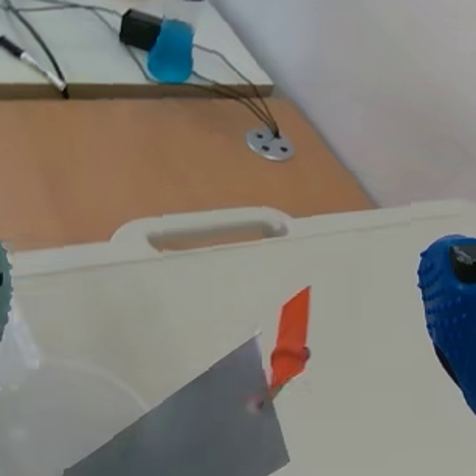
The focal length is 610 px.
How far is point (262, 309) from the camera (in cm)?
36.7
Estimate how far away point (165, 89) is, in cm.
90.1
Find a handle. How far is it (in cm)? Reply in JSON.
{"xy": [174, 230], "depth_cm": 40.6}
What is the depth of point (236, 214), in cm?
43.6
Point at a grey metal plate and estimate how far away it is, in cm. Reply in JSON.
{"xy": [208, 442], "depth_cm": 17.8}
